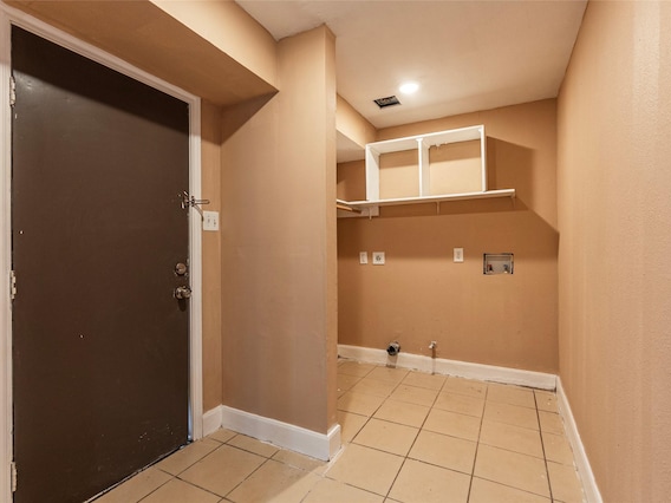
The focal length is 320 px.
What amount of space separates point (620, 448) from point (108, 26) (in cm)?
264

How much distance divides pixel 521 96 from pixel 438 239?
138 centimetres

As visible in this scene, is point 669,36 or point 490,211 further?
point 490,211

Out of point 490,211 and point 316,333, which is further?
point 490,211

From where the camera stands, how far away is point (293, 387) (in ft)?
6.46

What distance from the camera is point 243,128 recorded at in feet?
7.04

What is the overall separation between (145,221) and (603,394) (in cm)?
234

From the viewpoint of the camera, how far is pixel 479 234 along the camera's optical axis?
3.02 metres

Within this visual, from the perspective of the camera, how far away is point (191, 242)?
6.71 ft

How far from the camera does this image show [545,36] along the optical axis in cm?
203

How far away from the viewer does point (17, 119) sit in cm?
130

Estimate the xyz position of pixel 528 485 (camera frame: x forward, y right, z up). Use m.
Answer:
(1.68, 0.98, -1.19)

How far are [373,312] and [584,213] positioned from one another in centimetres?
211

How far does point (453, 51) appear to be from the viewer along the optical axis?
7.15 ft

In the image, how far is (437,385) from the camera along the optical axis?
2892 millimetres

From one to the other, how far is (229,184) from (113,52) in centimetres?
89

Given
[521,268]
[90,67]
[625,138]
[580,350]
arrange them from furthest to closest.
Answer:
[521,268]
[580,350]
[90,67]
[625,138]

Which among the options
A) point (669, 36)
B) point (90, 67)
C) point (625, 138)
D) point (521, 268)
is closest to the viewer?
point (669, 36)

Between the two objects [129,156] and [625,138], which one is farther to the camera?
[129,156]

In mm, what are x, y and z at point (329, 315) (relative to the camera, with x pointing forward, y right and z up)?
(1895, -40, -377)

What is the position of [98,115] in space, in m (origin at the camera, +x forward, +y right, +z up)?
(1.58, -1.18, 0.68)

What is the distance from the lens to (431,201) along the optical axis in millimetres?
3096

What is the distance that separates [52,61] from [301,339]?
5.95 ft
